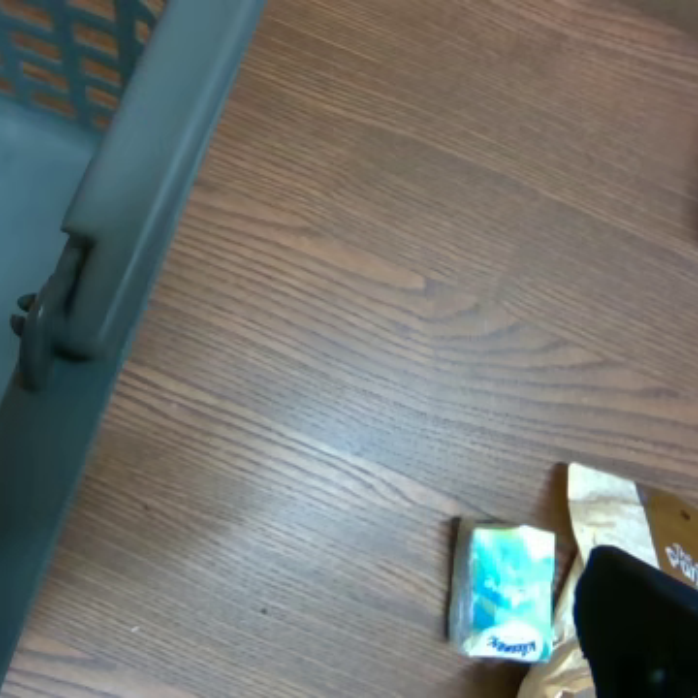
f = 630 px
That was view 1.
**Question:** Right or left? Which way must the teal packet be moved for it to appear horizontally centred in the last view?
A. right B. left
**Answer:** B

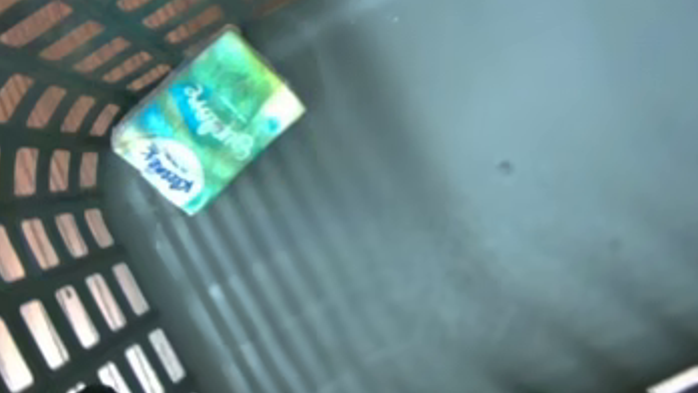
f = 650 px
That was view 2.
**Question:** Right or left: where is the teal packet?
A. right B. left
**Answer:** B

